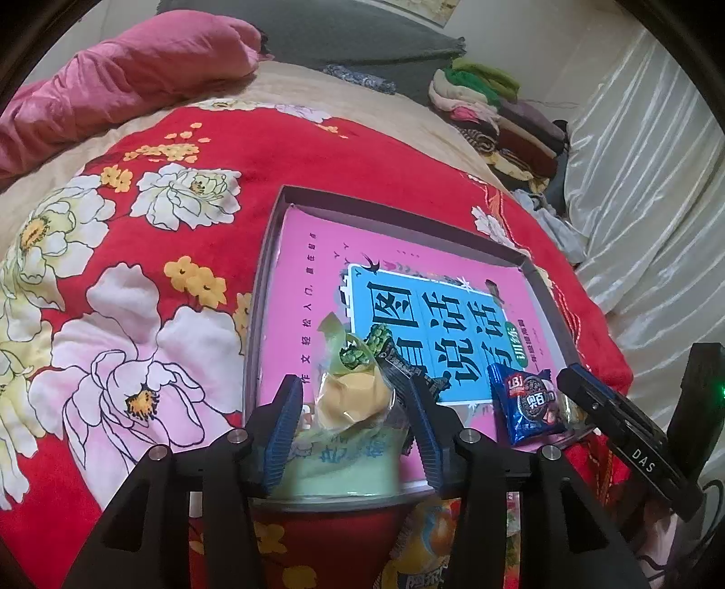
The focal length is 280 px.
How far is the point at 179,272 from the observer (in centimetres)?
14.2

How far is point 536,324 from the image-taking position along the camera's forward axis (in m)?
0.272

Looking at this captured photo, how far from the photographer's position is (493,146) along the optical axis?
49.49 inches

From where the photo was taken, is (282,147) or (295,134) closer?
(282,147)

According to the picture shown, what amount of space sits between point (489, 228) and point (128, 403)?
0.475 m

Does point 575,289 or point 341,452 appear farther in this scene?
point 575,289

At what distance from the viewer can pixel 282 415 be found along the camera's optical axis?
0.290 ft

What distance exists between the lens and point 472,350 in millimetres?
215

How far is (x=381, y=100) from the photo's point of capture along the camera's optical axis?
953 mm

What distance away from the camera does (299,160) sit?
30.7 cm

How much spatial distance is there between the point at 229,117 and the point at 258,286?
0.359 m

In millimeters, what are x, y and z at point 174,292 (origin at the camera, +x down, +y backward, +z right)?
(-11, -141, -109)

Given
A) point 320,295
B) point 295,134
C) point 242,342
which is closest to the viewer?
point 242,342

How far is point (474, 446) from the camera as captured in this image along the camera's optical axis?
2.75 inches

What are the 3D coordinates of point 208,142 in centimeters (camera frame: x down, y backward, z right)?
(-21.2, -26.9, -18.7)

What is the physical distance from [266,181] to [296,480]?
0.263 m

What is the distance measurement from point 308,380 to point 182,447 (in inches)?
3.24

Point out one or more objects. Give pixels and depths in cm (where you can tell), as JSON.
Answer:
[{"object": "pink book", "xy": [316, 291], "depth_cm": 19.7}, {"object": "blue cookie packet", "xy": [525, 403], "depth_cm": 17.2}, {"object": "yellow-and-green snack packet", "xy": [354, 401], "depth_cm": 11.2}, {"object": "grey tray", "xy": [398, 212], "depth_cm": 25.4}, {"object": "small black packet", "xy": [408, 367]}]
